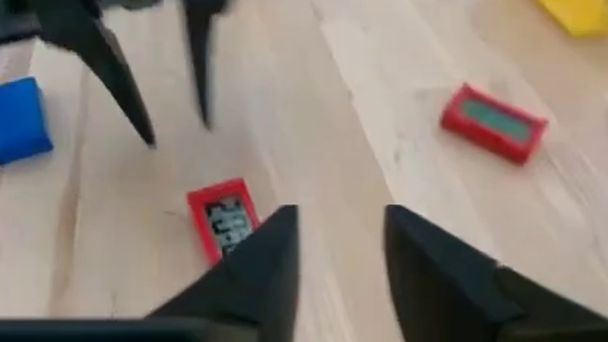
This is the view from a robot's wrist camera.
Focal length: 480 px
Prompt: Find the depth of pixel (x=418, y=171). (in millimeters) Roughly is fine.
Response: around 304 mm

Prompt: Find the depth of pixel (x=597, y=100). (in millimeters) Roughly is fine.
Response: around 354 mm

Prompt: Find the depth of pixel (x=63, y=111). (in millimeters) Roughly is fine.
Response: around 325 mm

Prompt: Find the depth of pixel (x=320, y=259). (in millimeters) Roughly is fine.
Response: around 263 mm

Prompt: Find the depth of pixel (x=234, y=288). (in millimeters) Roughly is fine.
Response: around 67 mm

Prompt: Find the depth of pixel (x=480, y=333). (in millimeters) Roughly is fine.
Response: around 63 mm

